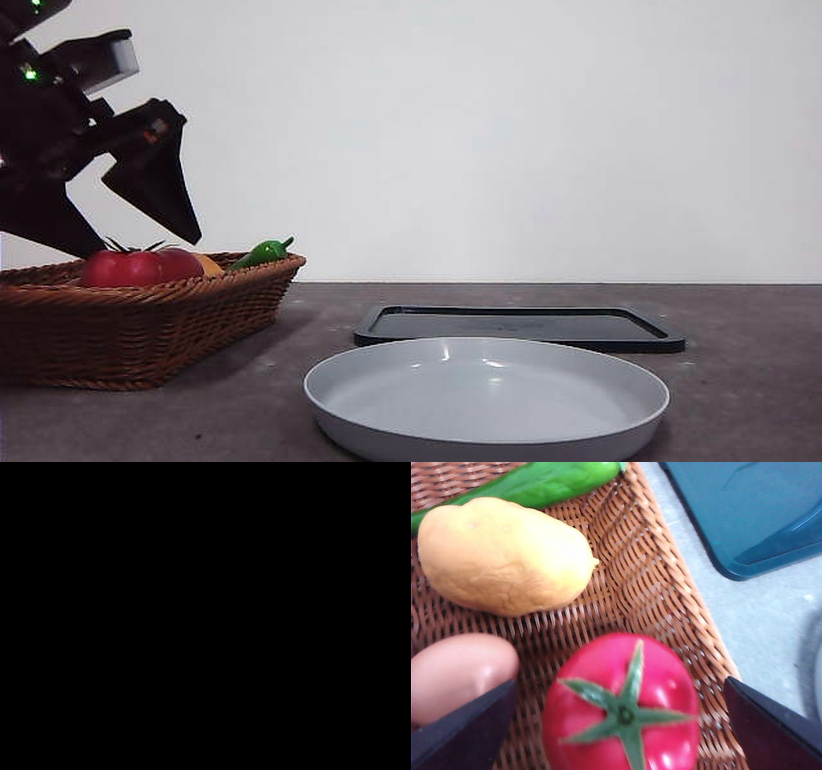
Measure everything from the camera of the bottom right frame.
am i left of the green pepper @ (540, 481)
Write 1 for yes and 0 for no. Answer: 0
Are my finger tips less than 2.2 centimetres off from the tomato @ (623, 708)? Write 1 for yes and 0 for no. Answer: 1
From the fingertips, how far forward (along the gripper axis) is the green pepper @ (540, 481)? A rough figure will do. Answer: ~10 centimetres
